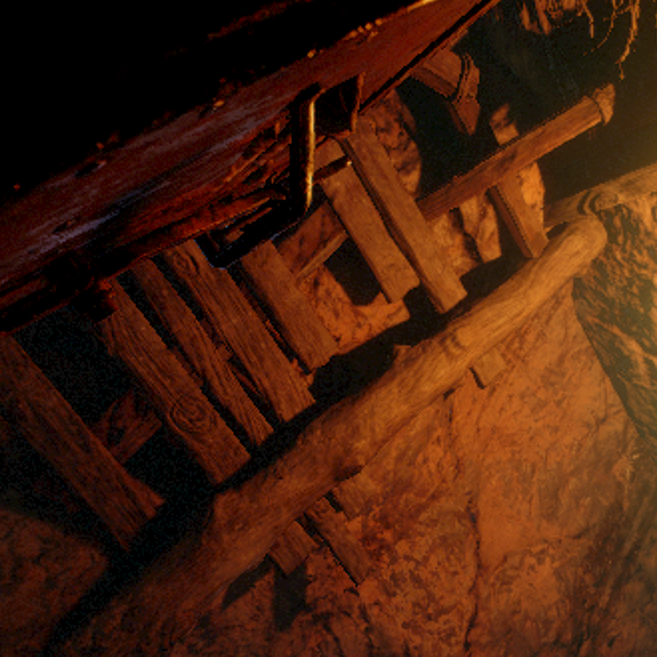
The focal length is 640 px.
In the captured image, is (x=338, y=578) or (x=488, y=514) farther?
(x=488, y=514)

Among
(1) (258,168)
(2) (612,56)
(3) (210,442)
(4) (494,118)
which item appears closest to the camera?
(1) (258,168)

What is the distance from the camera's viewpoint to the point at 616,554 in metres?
5.15

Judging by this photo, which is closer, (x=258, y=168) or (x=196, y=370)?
(x=258, y=168)

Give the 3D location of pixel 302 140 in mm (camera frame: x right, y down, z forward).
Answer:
(-28, -248, 912)

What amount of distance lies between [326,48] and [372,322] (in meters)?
3.51

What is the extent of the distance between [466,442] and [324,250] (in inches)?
74.0

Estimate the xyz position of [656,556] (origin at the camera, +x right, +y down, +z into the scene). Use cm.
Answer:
(302, 209, 534)

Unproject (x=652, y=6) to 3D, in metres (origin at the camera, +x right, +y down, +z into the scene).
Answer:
(1.80, -1.76, 3.52)

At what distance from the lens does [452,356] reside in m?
3.76

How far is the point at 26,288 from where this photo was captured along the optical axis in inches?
44.2

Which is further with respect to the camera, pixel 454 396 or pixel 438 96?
pixel 454 396

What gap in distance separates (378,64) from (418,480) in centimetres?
378

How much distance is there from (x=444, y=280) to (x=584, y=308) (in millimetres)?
1658

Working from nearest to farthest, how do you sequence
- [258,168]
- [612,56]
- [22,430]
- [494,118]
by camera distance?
[258,168] → [22,430] → [612,56] → [494,118]

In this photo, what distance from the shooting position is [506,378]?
4.98 m

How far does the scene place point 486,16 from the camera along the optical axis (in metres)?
4.42

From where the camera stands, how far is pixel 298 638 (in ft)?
13.2

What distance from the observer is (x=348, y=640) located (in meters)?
4.19

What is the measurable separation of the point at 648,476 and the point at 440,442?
231 centimetres

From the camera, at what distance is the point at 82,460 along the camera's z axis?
319 cm

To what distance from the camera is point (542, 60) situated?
421 centimetres

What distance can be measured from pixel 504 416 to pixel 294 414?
2066 millimetres
